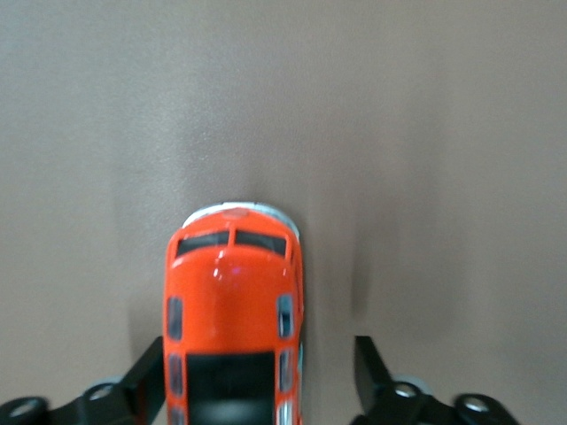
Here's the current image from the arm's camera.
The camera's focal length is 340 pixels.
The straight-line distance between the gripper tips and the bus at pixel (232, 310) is sixty-six millimetres.
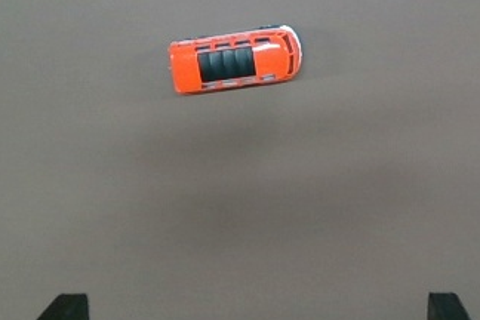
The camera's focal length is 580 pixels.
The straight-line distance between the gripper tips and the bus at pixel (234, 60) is three hundred seventy millimetres.
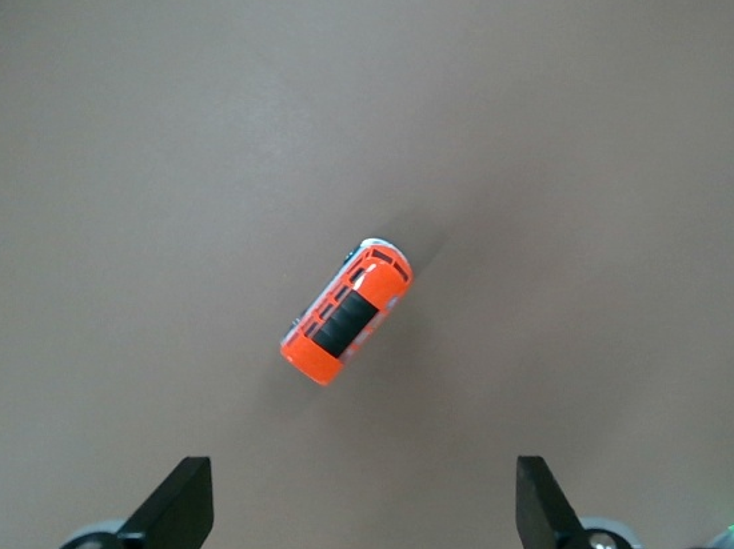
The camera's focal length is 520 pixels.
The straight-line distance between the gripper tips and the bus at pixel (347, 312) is two hundred thirty-four millimetres.
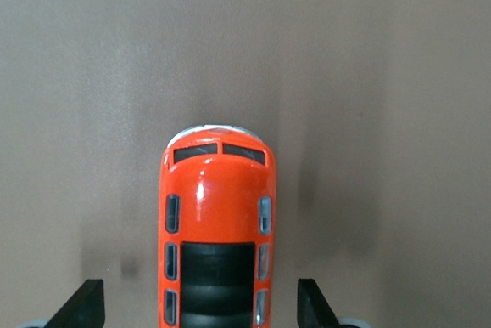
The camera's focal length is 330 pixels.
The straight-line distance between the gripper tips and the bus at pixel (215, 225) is fifty-nine millimetres.
